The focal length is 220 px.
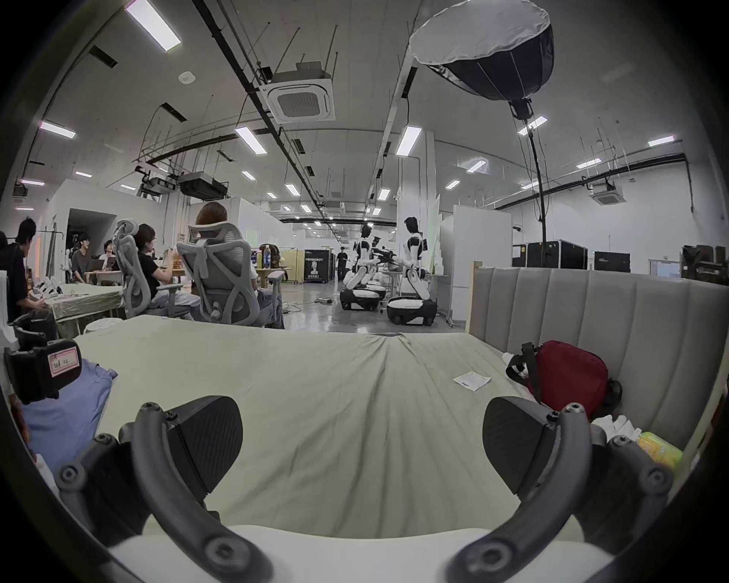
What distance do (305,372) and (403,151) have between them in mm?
4941

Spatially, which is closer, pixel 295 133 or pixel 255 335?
pixel 255 335

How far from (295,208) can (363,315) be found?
5.618 m

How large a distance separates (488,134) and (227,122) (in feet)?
22.198

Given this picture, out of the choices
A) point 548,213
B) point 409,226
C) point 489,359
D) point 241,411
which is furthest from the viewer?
point 548,213

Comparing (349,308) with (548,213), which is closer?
(349,308)

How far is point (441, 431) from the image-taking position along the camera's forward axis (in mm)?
359

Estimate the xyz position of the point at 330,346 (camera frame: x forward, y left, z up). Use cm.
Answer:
(81.7, 13.1, -21.3)

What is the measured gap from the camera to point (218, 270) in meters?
1.022

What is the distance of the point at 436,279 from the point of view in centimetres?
351.5

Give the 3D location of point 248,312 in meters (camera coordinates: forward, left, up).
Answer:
(1.234, 0.731, -0.127)

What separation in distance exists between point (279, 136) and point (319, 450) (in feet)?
17.281

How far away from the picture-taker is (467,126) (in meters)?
4.195

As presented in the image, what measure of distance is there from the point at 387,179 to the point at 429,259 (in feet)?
14.286

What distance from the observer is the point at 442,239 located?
3532 millimetres

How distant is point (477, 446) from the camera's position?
30.3 centimetres

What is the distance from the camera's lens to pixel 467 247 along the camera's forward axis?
2836mm

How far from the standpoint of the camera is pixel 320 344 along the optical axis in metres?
0.840

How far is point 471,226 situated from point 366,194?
5267 millimetres

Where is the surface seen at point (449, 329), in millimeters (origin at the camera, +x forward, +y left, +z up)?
(2749, -1147, -508)

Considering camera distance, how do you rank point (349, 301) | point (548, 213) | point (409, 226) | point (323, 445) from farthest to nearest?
point (548, 213)
point (349, 301)
point (409, 226)
point (323, 445)

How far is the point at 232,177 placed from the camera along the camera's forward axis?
18.696ft

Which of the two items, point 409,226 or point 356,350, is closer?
point 356,350
